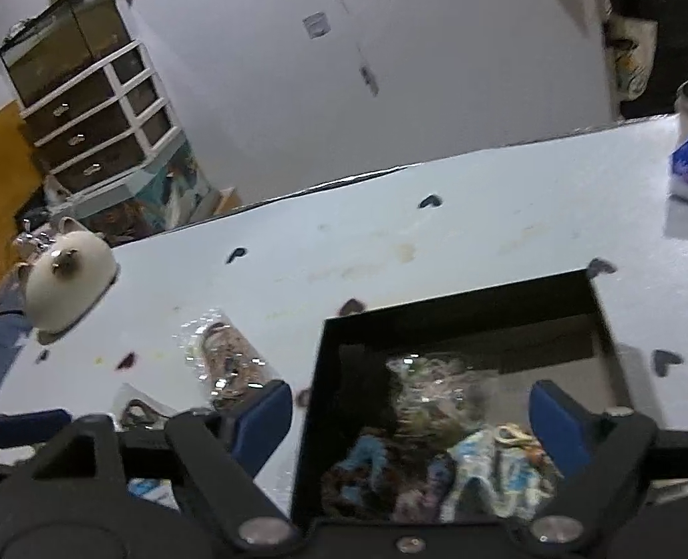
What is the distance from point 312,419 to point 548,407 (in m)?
0.23

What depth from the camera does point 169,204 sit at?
1.25 metres

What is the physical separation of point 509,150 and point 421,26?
24.87 inches

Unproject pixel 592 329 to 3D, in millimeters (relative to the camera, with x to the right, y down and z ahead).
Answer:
(178, 38, 327)

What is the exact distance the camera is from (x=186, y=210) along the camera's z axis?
131.6 centimetres

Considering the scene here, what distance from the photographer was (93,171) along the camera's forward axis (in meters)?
1.18

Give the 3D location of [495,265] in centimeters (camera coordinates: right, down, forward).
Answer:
(14.2, -1.3, 45.1)

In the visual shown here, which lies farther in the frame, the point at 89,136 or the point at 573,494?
the point at 89,136

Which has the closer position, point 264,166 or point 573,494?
point 573,494

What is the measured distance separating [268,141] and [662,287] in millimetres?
1148

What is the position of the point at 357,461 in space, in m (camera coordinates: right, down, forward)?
(0.006, 0.114, 0.297)

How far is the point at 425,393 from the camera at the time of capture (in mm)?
333

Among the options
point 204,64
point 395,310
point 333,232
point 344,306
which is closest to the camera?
point 395,310

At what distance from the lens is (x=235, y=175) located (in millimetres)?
1409

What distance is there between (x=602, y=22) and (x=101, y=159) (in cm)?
130.2

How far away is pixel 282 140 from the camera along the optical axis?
1.31 meters

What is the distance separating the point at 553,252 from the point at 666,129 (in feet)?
0.88

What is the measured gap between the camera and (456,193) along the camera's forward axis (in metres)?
0.56

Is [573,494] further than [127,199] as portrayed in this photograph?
No

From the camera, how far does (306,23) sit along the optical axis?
1095 millimetres

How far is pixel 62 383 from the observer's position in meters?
0.58

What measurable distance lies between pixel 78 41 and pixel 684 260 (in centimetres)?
126.6

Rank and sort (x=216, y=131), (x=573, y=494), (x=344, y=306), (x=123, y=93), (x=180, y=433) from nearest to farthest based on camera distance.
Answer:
(x=573, y=494), (x=180, y=433), (x=344, y=306), (x=123, y=93), (x=216, y=131)
